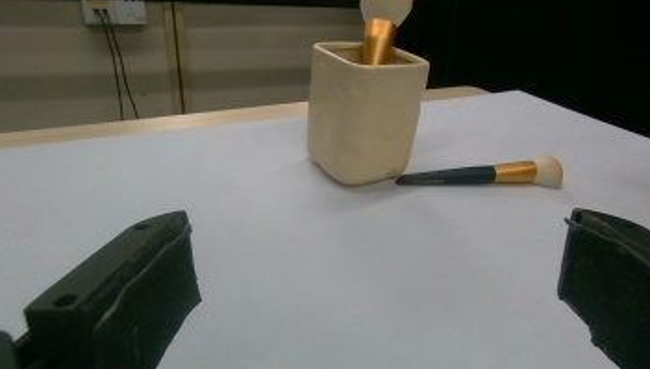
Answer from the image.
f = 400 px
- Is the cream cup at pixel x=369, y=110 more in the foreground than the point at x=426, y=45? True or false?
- True.
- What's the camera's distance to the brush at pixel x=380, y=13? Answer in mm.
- 361 millimeters.
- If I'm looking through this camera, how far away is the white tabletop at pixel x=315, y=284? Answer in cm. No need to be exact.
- 25 centimeters.
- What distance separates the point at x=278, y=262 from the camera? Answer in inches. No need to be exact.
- 11 inches.
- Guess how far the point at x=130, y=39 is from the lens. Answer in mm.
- 1324 millimeters.
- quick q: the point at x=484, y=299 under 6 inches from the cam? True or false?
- False.
